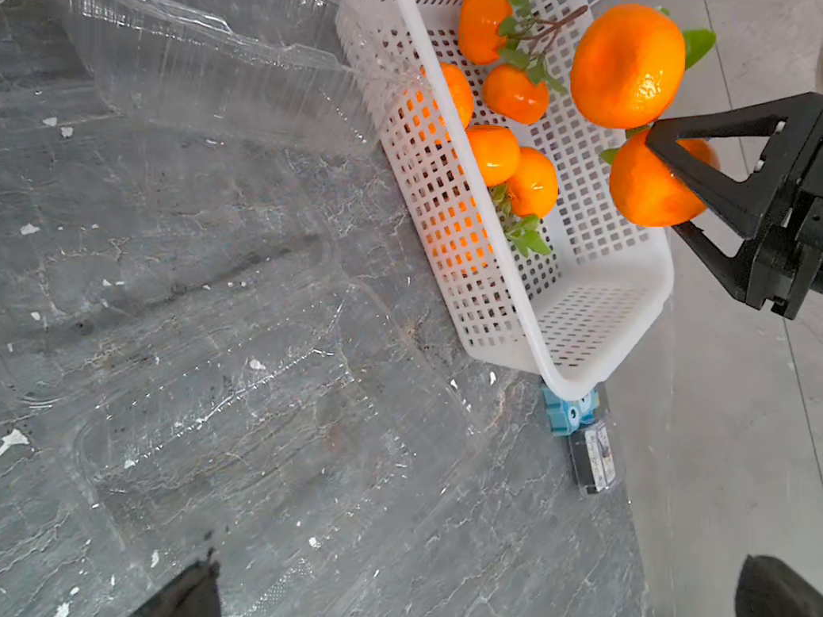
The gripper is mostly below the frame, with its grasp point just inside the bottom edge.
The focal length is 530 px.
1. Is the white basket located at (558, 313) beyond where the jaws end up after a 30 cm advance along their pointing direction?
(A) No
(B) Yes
(B)
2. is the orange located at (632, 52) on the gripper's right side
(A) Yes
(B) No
(A)
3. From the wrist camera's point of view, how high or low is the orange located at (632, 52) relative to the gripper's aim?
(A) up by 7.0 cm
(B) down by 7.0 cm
(A)
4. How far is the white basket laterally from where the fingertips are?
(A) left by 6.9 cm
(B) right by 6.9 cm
(B)
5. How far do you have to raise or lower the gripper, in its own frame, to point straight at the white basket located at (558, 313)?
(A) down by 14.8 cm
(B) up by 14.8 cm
(A)
